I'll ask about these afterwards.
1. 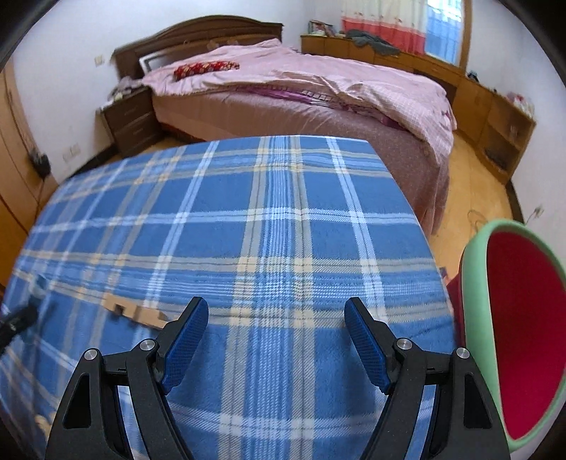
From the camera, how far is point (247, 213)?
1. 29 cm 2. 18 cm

2. 18 cm

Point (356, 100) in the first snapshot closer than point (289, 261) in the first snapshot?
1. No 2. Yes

1. No

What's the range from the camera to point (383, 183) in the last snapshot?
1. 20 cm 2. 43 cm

1. 20 cm

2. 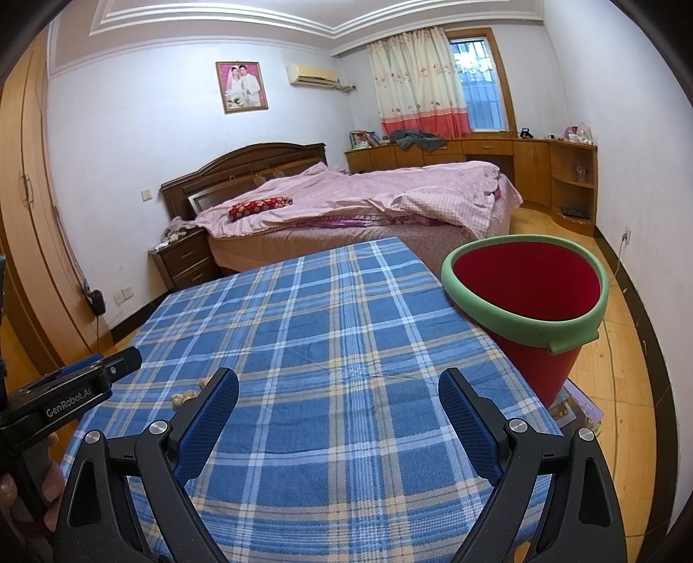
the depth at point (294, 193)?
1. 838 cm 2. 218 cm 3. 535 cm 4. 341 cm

2. 218 cm

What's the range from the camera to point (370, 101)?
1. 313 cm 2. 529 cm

1. 313 cm

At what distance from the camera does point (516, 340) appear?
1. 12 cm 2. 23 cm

2. 23 cm

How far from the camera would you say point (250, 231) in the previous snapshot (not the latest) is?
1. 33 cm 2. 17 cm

2. 17 cm

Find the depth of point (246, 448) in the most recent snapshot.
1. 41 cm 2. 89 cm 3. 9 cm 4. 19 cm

4. 19 cm

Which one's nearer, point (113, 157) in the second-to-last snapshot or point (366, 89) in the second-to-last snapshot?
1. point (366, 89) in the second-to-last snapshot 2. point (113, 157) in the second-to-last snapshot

1. point (366, 89) in the second-to-last snapshot

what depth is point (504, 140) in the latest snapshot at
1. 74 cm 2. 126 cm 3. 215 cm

3. 215 cm

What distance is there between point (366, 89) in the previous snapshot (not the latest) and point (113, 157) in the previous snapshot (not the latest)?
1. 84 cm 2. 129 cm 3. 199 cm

3. 199 cm

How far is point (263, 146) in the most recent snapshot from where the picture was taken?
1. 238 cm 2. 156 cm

1. 238 cm

